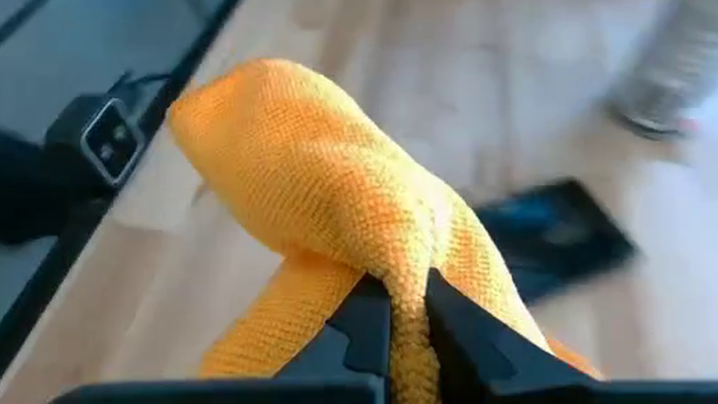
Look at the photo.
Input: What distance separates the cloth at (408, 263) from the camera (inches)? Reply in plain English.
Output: The cloth at (408, 263) lies at roughly 3.6 inches from the camera.
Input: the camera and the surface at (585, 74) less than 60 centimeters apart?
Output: Yes
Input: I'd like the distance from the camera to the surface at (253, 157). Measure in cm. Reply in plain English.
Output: Relative to the camera, the surface at (253, 157) sits at a depth of 11.1 centimeters.
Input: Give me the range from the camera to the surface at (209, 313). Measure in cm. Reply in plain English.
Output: The distance from the camera to the surface at (209, 313) is 27.1 centimeters.
